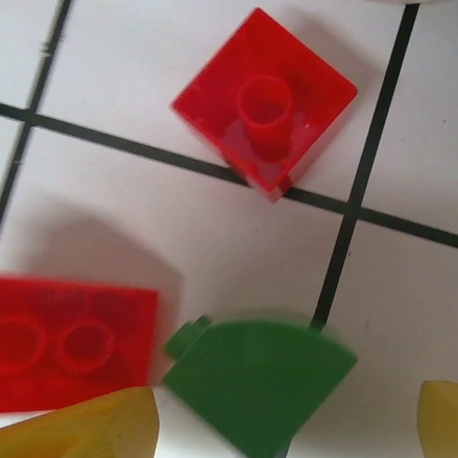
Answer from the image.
**If the items were listed from top to bottom as they appear in the image, would the square red brick at (264, 98) come after the green brick at (255, 385)? Answer in JSON.**
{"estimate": "no"}

**After turning the image a quarter turn clockwise, would the square red brick at (264, 98) sit below or above the blurred two-stud red brick at (47, 338)? Answer in JSON.**
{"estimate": "below"}

**To crop away whatever lies beyond the blurred two-stud red brick at (47, 338), on the side opposite the green brick at (255, 385), which edge of the image would you trim, left or right? Answer in JSON.**
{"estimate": "left"}

